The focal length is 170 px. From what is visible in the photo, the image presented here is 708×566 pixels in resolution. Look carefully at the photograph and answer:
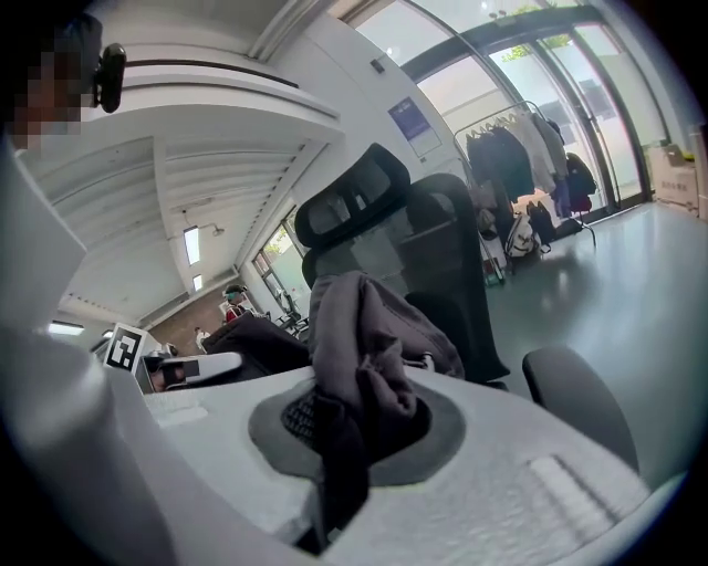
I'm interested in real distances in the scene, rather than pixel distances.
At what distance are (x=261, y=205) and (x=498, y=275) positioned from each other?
394.2 centimetres

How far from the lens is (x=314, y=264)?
563mm

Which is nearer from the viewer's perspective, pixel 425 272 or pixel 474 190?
pixel 425 272

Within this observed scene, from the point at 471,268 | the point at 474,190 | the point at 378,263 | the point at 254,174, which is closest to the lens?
the point at 471,268

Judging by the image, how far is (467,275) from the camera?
0.33 metres

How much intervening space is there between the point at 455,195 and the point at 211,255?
4.78m

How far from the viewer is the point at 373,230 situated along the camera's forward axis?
43.0 centimetres

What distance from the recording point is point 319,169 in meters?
2.19

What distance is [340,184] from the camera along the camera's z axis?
17.94 inches

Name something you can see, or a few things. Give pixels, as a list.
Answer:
- clothes rack [520,137]

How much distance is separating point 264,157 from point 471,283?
2.65 meters

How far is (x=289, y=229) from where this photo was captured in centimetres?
346.5

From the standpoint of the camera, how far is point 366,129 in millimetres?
1648

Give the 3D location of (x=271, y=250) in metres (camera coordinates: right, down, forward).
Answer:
(-2.183, -0.700, 4.009)

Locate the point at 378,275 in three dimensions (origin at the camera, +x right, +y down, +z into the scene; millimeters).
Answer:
(59, -5, 446)

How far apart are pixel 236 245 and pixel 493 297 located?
17.194ft

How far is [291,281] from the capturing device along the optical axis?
3942 mm

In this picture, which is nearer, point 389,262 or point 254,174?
point 389,262
